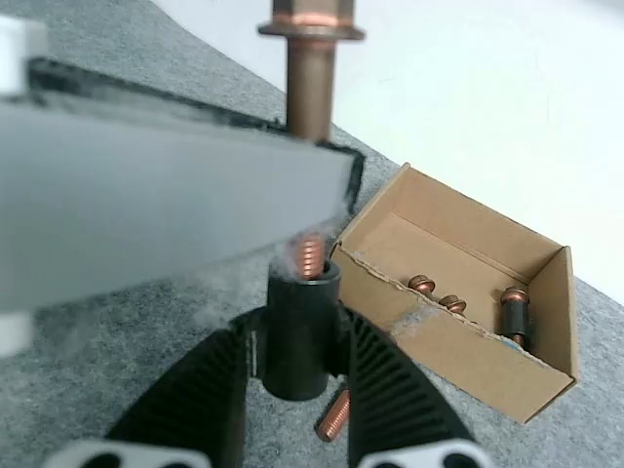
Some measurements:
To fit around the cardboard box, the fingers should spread 15cm.
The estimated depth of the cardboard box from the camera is 40cm.
